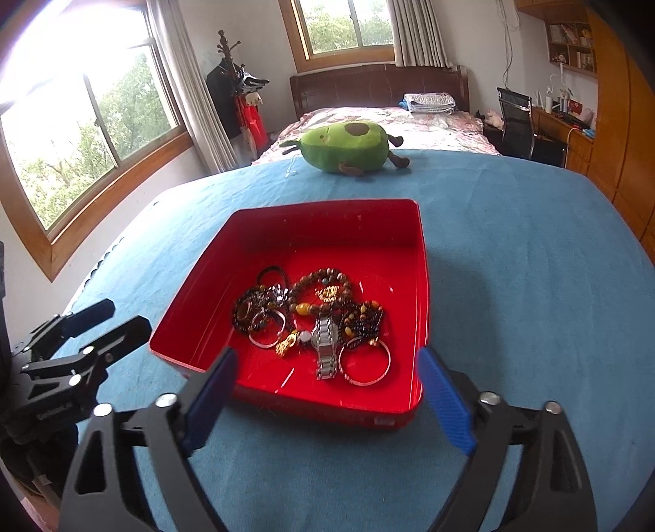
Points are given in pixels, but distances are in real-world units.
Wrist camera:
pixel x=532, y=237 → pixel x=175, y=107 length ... 232.5 cm.
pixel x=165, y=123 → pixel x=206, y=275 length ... 205.7 cm.
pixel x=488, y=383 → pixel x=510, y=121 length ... 236.4 cm.
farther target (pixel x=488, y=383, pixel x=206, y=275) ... Pixel x=206, y=275.
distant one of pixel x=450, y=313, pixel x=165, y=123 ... Pixel x=165, y=123.
